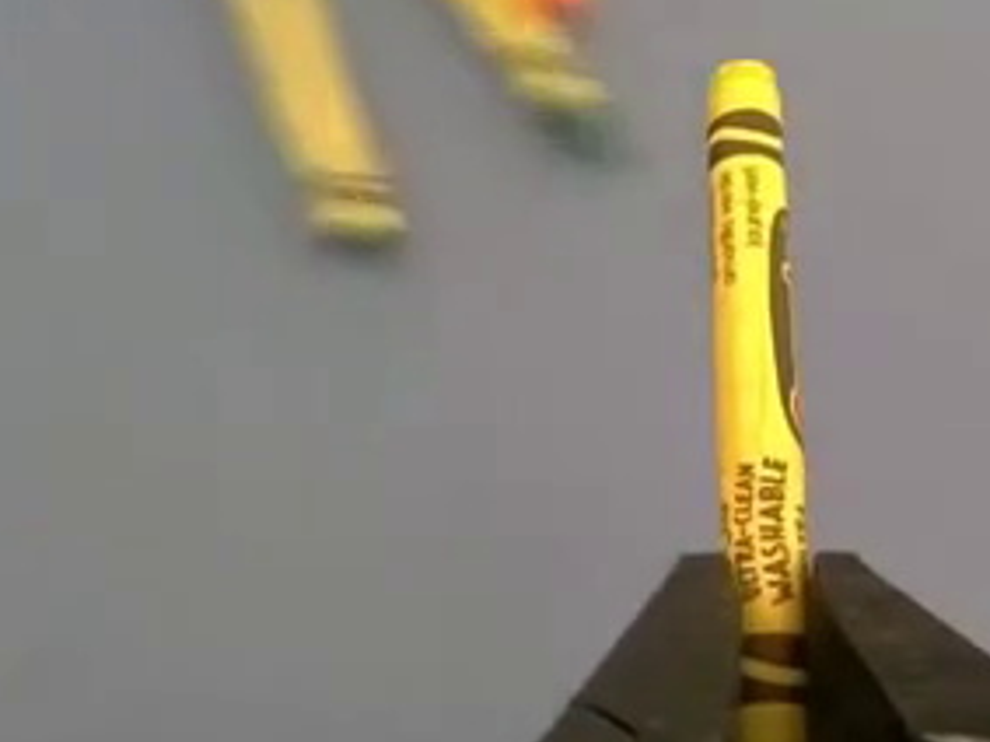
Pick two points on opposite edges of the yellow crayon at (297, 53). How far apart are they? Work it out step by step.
True size ≈ 1.7 cm
Opposite edges: (250, 71), (336, 39)
Apparent size = √((336 - 250)² + (71 - 39)²) = 92 px
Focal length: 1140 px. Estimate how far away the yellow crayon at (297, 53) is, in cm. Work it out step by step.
Distance = focal length × true size / apparent size = 1140 × 1.7 / 92 = 21.1 cm
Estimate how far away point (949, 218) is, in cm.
25.5
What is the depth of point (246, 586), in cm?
18.7
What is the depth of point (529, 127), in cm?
22.8
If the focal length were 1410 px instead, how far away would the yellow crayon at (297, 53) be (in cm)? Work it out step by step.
Distance = focal length × true size / apparent size = 1410 × 1.7 / 92 = 26.1 cm
